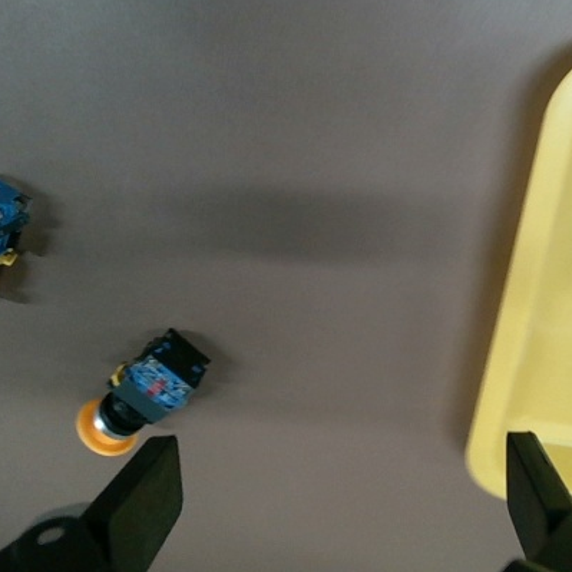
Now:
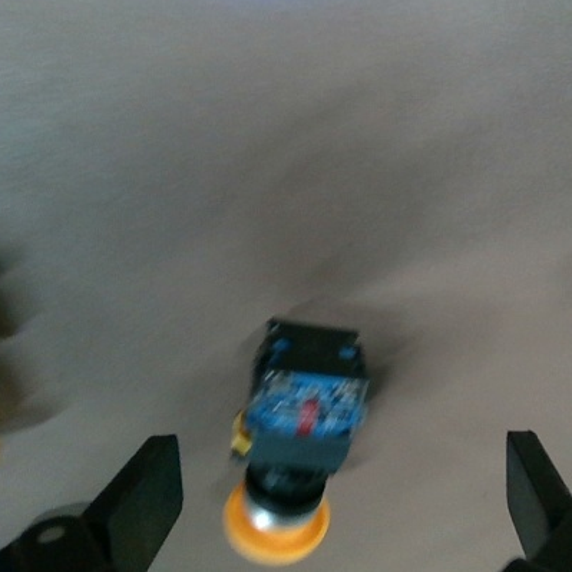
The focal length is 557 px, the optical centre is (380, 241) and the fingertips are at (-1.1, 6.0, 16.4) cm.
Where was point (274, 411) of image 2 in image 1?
[142, 375]
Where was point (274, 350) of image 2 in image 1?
[162, 346]
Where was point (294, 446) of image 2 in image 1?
[140, 397]
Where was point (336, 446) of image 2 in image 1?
[160, 410]
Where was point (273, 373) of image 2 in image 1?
[152, 357]
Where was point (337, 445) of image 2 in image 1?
[162, 410]
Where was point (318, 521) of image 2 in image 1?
[127, 443]
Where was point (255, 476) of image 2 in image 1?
[111, 399]
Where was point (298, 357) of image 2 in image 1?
[170, 358]
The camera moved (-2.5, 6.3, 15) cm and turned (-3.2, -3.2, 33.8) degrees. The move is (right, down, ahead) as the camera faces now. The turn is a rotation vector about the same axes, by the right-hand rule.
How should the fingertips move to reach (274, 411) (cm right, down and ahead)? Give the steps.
In image 1: (142, 375)
Lens distortion: small, but the parallax is too slight for a reliable depth
Estimated depth ≈ 17.5 cm
Right of the camera = (x - centre x) * depth / focal length = (274 - 380) * 17.5 / 557 = -3.3 cm
Down from the camera = (y - centre y) * depth / focal length = (411 - 241) * 17.5 / 557 = 5.3 cm
Offset = (right, down, depth) - fingertips = (-3.3, 5.3, 17.5) - (-1.1, 6.0, 16.4) = (-2.2, -0.7, 1.1) cm
Is that point where the fingertips would close? maybe
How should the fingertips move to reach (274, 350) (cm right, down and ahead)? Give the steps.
In image 1: (162, 346)
Lens distortion: small
Corrected for the turn = (162, 346) rotated by (3.2, 3.2, -33.8) degrees = (281, 406)
Parallax in y = 406 - 350 = 56 px
Pixels from centre = 406 - 241 = 165 px
Depth = (focal length * move down - pixels from centre * move ahead) / parallax = (557 * 6.3 - 165 * 15) / 56 = (3509.1 - 2475) / 56 = 1034.1 / 56 = 18.5 cm
Right of the camera = (x - centre x) * depth / focal length = (274 - 380) * 18.5 / 557 = -3.5 cm
Down from the camera = (y - centre y) * depth / focal length = (350 - 241) * 18.5 / 557 = 3.6 cm
Offset = (right, down, depth) - fingertips = (-3.5, 3.6, 18.5) - (-1.1, 6.0, 16.4) = (-2.4, -2.4, 2.1) cm
Is that point where the fingertips would close? no
